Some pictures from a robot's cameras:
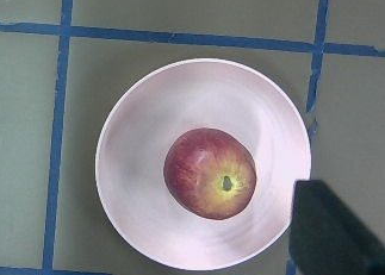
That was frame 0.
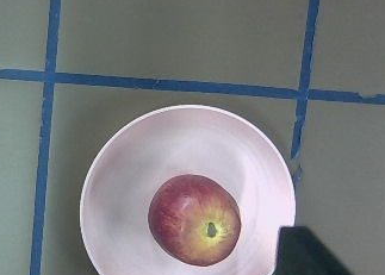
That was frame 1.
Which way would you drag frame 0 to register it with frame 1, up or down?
down
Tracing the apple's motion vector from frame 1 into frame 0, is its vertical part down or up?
up
